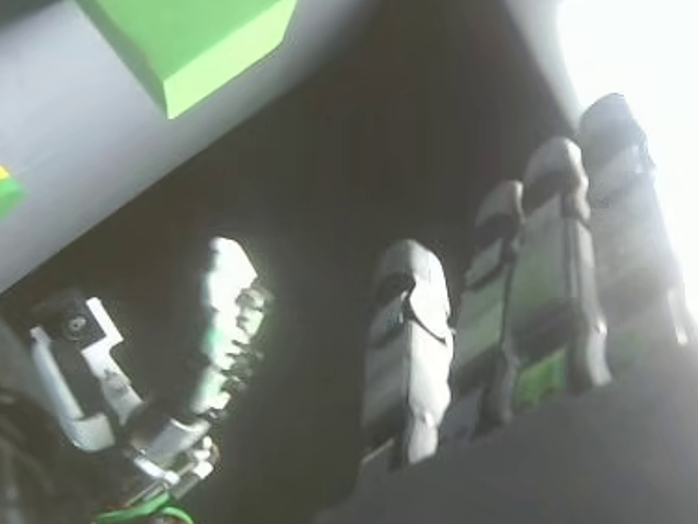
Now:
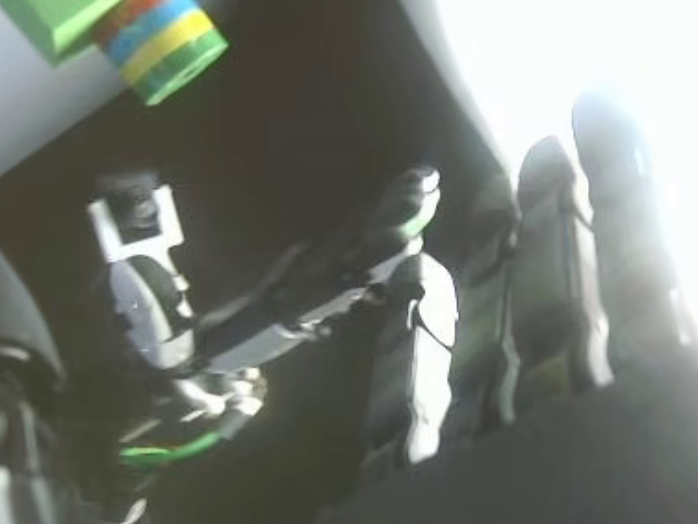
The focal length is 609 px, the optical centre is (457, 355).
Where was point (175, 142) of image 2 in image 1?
[290, 168]
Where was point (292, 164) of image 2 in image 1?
[400, 191]
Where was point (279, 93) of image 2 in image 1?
[391, 121]
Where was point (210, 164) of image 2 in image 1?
[322, 190]
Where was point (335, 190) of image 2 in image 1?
[440, 217]
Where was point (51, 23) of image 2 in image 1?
[161, 74]
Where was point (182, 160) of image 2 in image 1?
[296, 186]
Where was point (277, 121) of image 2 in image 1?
[388, 149]
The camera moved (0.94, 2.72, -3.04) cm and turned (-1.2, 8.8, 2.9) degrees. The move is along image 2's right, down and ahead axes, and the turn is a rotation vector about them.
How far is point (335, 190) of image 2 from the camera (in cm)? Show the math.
Match in image 1: (440, 217)
Lens distortion: small
Without the rotation = (440, 217) rotated by (1.2, -8.8, -2.9) degrees = (337, 204)
Disparity in y = 204 − 190 = 14 px
Pixels from centre = 204 − 355 = -151 px
Depth = (focal length × move down − pixels from centre × move ahead) ÷ disparity = (609 × 2.72 − (-151) × (-3.04)) ÷ 14 = (1656.48 − 459.04) ÷ 14 = 1197.44 ÷ 14 = 85.5 cm
